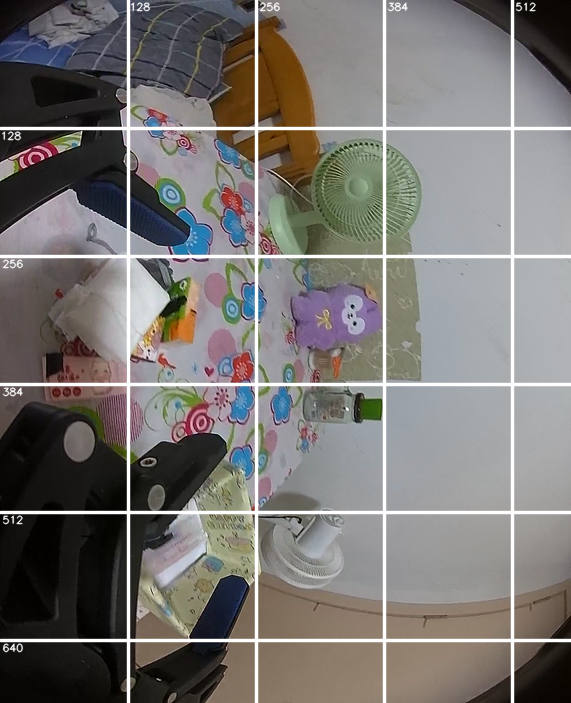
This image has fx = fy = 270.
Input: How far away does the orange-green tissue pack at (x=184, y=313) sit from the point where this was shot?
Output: approx. 27.4 centimeters
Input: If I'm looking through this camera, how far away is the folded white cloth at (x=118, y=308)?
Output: approx. 20.7 centimeters
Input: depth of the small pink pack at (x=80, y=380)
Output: approx. 21.2 centimeters
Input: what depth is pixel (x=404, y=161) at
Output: approx. 34.1 centimeters
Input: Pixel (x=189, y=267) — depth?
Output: approx. 35.0 centimeters
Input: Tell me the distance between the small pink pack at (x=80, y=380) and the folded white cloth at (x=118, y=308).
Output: approx. 8.1 centimeters
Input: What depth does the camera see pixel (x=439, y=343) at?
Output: approx. 58.1 centimeters
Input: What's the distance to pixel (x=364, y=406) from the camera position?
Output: approx. 58.4 centimeters
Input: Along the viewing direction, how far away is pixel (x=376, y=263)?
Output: approx. 62.2 centimeters
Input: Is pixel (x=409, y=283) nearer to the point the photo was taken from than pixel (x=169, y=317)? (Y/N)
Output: N
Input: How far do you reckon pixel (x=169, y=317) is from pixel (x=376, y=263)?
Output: approx. 55.3 centimeters
